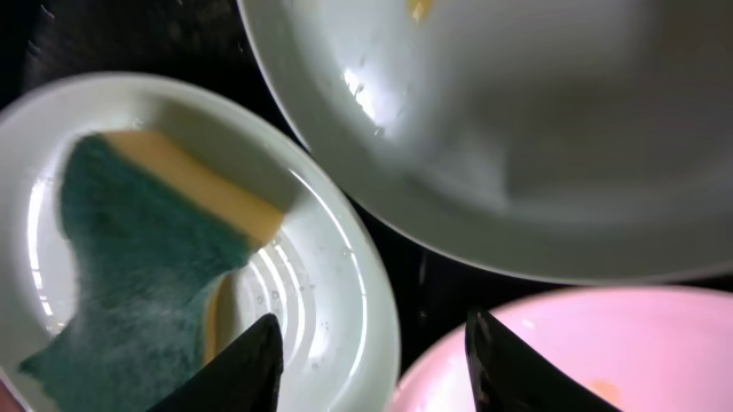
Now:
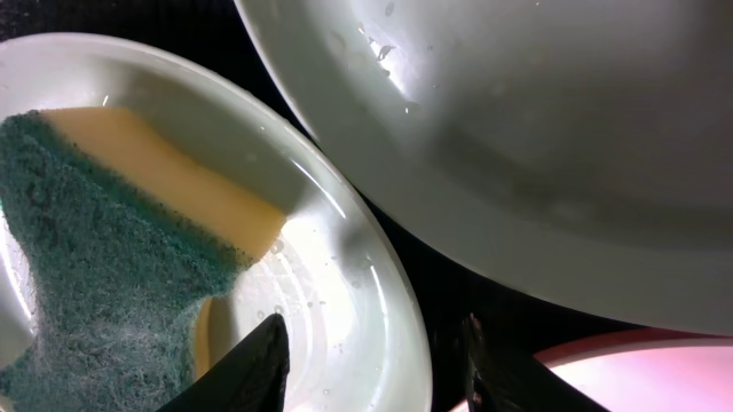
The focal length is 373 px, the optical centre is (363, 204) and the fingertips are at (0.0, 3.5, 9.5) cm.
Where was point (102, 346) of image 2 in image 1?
[133, 321]
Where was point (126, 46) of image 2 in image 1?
[166, 83]
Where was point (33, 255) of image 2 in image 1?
[85, 244]
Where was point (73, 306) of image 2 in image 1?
[116, 285]
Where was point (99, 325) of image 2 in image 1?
[133, 302]
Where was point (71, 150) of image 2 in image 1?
[126, 161]
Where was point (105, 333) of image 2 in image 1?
[137, 310]
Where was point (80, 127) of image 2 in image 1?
[130, 144]
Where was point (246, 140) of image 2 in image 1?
[253, 155]
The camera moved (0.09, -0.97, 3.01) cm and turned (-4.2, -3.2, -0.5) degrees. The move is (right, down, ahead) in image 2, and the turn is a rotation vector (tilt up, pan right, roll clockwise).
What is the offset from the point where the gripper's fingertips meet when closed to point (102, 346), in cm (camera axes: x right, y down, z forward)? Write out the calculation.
Same point in image 1: (133, 321)
Lens distortion: small
With the camera's turn undone = (133, 321) rotated by (4.2, 3.2, 0.5) degrees = (164, 287)
Parallax in x = 164 - 102 = 62 px
Pixels from centre = 164 - 363 = -199 px
Depth = (focal length * move right - pixels from centre * move ahead) / parallax = (373 * 0.09 - (-199) * 3.01) / 62 = (33.57 - (-598.99)) / 62 = 632.56 / 62 = 10.2 cm
Right of the camera = (x - centre x) * depth / focal length = (102 - 363) * 10.2 / 373 = -7.1 cm
Down from the camera = (y - centre y) * depth / focal length = (346 - 204) * 10.2 / 373 = 3.9 cm
Offset = (right, down, depth) - fingertips = (-7.1, 3.9, 10.2) - (0.0, 3.5, 9.5) = (-7.1, 0.4, 0.7) cm
Between the fingers? no
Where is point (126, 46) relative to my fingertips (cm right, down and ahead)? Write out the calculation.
Same point in image 1: (166, 83)
Lens distortion: small
With the camera's turn undone = (166, 83) rotated by (4.2, 3.2, 0.5) degrees = (188, 54)
Parallax in x = 188 - 126 = 62 px
Pixels from centre = 188 - 363 = -175 px
Depth = (focal length * move right - pixels from centre * move ahead) / parallax = (373 * 0.09 - (-175) * 3.01) / 62 = (33.57 - (-526.75)) / 62 = 560.32 / 62 = 9.0 cm
Right of the camera = (x - centre x) * depth / focal length = (126 - 363) * 9.0 / 373 = -5.7 cm
Down from the camera = (y - centre y) * depth / focal length = (46 - 204) * 9.0 / 373 = -3.8 cm
Offset = (right, down, depth) - fingertips = (-5.7, -3.8, 9.0) - (0.0, 3.5, 9.5) = (-5.7, -7.3, -0.5) cm
Between the fingers? no
